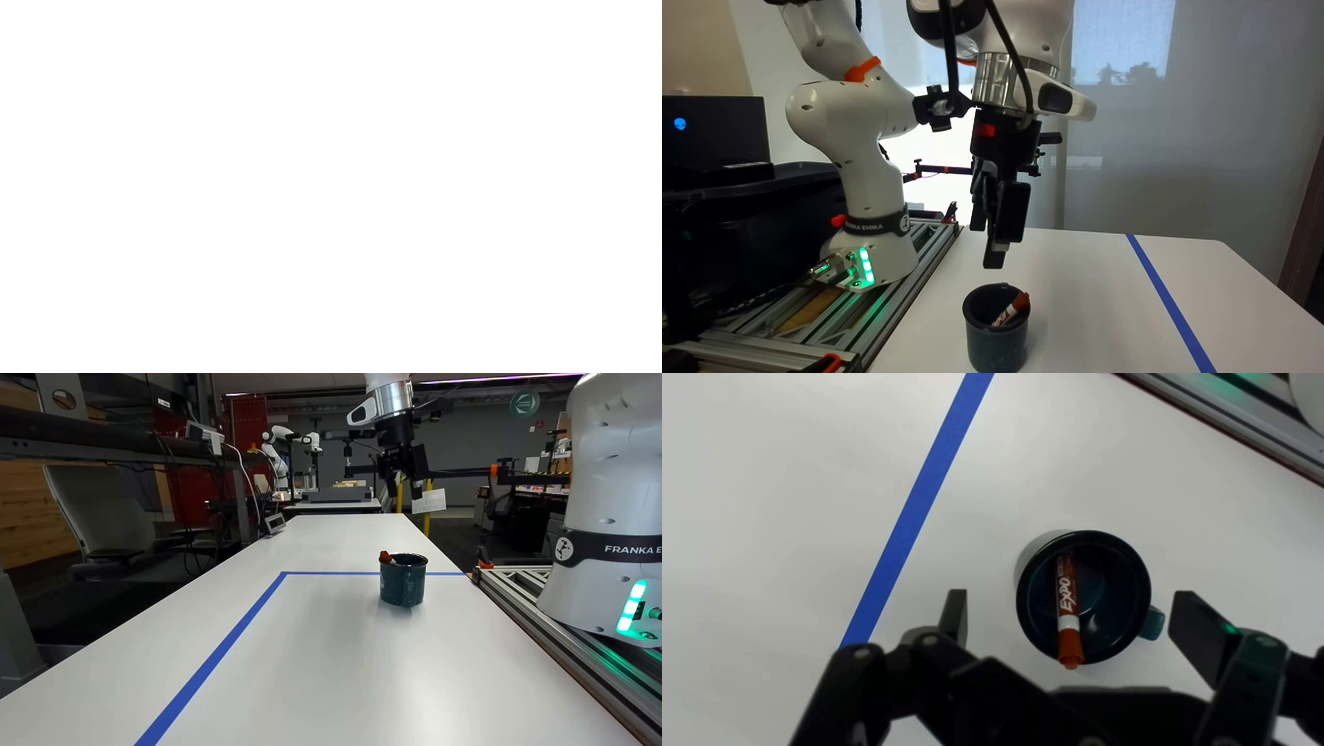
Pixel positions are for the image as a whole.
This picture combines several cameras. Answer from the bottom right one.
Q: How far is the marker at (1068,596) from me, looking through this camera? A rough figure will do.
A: approximately 308 mm
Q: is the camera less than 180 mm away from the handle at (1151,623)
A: nope
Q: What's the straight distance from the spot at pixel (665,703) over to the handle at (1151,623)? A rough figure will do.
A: approximately 484 mm
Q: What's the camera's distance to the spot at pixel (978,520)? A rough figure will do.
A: approximately 368 mm
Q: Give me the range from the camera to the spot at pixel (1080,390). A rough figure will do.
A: approximately 351 mm
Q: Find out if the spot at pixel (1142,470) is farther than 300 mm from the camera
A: yep
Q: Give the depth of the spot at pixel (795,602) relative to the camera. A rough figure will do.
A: approximately 378 mm
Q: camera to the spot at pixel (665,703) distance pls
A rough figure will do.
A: approximately 391 mm
